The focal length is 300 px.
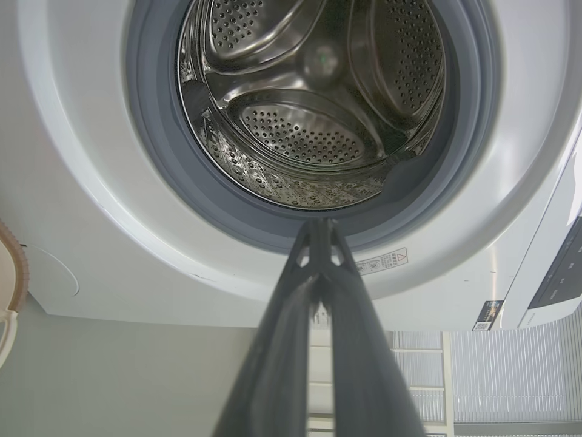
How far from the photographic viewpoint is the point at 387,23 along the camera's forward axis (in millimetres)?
529

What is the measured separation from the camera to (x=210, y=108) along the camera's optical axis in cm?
66.4

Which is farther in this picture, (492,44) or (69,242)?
(69,242)

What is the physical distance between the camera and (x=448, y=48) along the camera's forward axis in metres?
0.228

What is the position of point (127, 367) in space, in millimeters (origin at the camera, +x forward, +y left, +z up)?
(738, 382, -350)

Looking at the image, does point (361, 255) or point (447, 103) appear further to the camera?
point (361, 255)

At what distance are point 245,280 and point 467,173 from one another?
308mm

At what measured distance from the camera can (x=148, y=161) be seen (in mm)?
341

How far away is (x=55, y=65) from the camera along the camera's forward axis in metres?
0.288

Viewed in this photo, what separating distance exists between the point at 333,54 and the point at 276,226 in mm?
411

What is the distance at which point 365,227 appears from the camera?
35.4 cm

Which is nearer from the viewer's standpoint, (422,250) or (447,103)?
(447,103)

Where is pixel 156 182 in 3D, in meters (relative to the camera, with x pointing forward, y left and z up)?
(0.355, 0.153, 0.042)

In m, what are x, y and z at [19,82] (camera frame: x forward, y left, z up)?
(0.285, 0.250, 0.126)

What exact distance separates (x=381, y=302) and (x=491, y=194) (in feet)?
0.631

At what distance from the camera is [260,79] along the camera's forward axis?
0.643 m

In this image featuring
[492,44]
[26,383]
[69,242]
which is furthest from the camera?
[26,383]

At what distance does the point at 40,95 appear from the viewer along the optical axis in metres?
0.294

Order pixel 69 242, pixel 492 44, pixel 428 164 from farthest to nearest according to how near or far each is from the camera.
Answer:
pixel 69 242
pixel 428 164
pixel 492 44

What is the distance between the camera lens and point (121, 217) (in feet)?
1.224

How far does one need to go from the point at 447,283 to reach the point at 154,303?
410 millimetres

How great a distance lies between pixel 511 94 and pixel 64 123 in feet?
1.428

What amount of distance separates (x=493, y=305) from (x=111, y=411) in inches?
31.84
